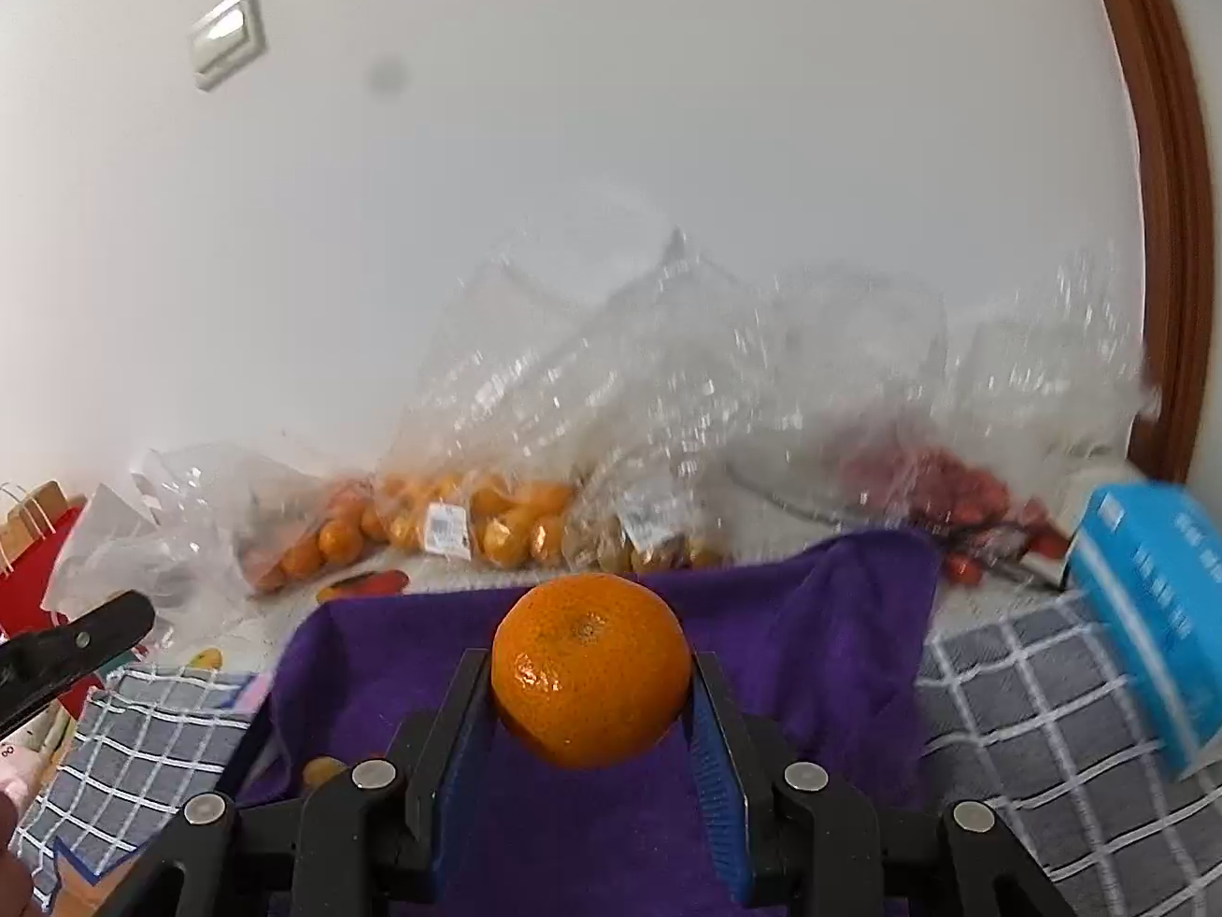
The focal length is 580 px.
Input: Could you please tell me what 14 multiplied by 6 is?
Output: It is 84.
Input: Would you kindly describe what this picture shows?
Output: A gripper with black and blue jaws holds an orange citrus fruit over a purple cloth, with clear plastic bags of fruit lying near a white wall behind it.
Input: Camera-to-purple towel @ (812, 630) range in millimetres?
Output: 266
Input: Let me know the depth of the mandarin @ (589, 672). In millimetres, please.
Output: 102
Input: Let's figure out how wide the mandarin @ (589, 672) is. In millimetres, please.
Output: 39
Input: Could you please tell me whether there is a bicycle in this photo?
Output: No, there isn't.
